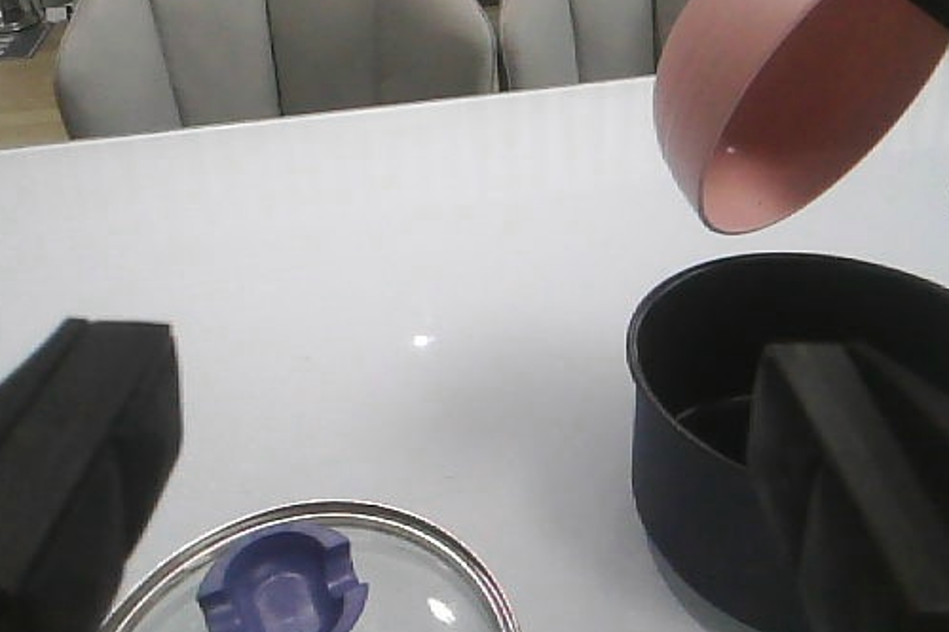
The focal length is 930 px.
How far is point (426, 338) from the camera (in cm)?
56.4
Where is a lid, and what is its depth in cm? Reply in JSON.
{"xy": [317, 589], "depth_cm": 34.7}
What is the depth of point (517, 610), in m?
0.393
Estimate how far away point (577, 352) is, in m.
0.546
